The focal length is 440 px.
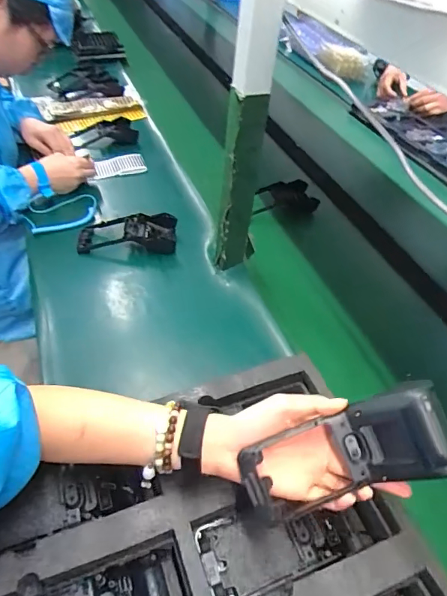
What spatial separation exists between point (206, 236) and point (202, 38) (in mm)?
1650

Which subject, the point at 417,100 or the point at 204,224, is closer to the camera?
the point at 204,224

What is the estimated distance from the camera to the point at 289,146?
3.551 ft

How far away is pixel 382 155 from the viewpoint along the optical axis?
4.530 ft

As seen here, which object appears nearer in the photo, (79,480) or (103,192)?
(79,480)

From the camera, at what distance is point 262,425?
40.4 centimetres

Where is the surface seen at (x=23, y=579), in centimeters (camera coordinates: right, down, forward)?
(-17.8, 25.0, 38.8)

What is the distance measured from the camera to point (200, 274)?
77.5cm

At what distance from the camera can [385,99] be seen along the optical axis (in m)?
1.403

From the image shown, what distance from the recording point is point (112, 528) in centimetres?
41.4

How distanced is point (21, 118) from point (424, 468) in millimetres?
1077

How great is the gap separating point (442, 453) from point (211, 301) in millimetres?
447

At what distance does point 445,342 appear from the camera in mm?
818

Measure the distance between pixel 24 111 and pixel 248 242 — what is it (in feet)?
2.204

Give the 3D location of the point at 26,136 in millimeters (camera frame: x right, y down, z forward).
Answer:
(-455, -373, 1007)

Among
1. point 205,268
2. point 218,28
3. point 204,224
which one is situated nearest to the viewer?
point 205,268

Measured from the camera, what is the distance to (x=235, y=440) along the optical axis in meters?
0.406

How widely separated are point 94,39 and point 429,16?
1.617 m

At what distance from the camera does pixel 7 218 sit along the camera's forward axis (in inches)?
33.19

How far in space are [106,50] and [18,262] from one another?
95.8 cm

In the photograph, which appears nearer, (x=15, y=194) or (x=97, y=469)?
(x=97, y=469)

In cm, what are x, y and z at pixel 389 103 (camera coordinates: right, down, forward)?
(52.7, -61.8, 138.4)

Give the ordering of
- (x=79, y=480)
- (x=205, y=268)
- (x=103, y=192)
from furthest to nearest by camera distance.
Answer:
(x=103, y=192) → (x=205, y=268) → (x=79, y=480)
